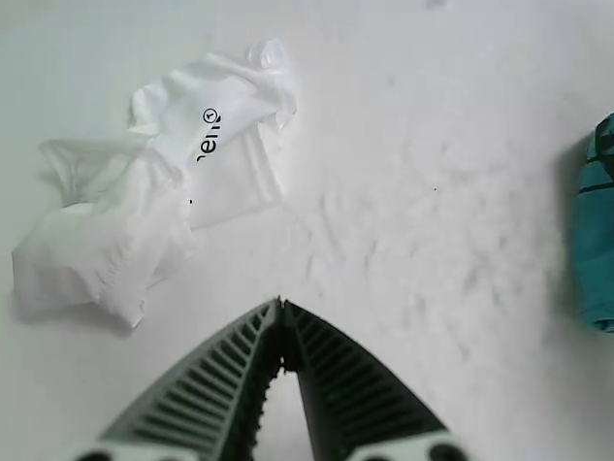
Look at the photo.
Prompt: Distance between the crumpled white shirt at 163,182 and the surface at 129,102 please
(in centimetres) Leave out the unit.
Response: 11.3

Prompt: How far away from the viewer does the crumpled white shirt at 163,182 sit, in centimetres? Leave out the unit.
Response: 31.9

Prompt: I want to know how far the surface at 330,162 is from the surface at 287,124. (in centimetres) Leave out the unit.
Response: 5.0

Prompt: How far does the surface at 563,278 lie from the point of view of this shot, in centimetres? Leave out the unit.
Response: 28.5

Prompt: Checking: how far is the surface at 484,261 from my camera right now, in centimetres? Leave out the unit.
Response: 29.6

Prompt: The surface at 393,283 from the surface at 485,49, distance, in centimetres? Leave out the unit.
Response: 19.8

